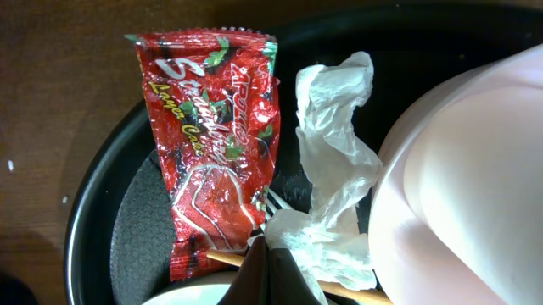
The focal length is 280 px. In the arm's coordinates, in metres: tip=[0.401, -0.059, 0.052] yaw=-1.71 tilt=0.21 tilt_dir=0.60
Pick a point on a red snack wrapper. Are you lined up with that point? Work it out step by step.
Red snack wrapper: pixel (209, 83)
Going straight down, the gripper lands at: (286, 183)
Error right in the picture ~ -0.026 m
Error up in the picture ~ 0.055 m
Picture right, in the arm's axes = (cos(yaw), sin(yaw)) = (cos(-1.71), sin(-1.71)) = (-0.139, -0.990)
Picture up, in the arm's axes = (-sin(yaw), cos(yaw)) = (0.990, -0.139)
Move = error right * picture right + error up * picture up = -0.026 * (-0.139, -0.990) + 0.055 * (0.990, -0.139) = (0.058, 0.018) m
Goal = tip + move = (0.401, -0.059) + (0.058, 0.018) = (0.459, -0.041) m
Distance to move = sqrt(0.058**2 + 0.018**2) = 0.061 m
Lined up (within 0.02 m)? 0.061 >= 0.02, so no
